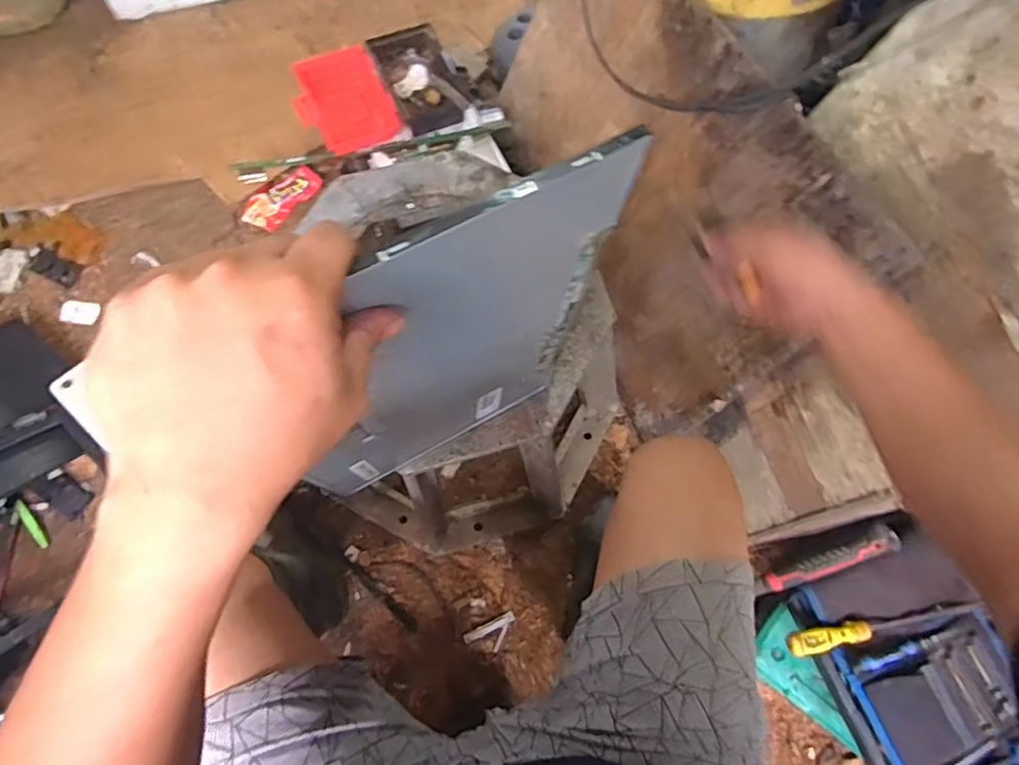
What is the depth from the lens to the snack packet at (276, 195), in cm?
117.7
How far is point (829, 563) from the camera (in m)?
0.805
